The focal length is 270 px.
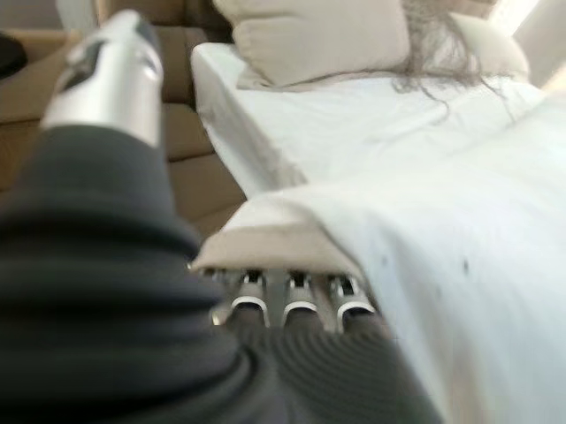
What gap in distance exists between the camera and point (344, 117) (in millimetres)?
673

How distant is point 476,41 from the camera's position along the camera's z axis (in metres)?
1.11

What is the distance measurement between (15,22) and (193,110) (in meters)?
0.46

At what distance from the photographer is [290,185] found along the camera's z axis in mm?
552

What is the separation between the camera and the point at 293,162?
54.5 centimetres

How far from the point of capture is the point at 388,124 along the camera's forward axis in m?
0.70

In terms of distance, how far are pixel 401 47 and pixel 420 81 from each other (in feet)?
0.42

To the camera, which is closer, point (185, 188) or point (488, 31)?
point (185, 188)

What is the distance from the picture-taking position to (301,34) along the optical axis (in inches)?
27.63

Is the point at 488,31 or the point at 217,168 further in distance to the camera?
the point at 488,31

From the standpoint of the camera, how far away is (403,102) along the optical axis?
2.664 feet

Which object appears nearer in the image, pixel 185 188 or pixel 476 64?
pixel 185 188

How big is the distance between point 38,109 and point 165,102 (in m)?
0.35

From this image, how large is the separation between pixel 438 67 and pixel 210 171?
85.8cm

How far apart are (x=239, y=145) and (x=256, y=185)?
0.385 ft

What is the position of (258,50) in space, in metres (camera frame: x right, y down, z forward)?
(-0.018, -0.354, 0.699)

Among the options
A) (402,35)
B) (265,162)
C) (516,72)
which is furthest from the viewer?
(516,72)

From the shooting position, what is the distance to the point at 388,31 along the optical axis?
34.07 inches

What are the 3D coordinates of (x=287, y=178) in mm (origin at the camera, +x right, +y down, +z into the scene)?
(44, -30, 555)

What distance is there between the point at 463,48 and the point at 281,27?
740mm

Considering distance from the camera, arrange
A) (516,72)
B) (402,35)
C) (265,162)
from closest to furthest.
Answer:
1. (265,162)
2. (402,35)
3. (516,72)

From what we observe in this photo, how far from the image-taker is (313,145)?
22.76 inches

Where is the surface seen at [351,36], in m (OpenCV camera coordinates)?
(0.236, -0.434, 0.786)
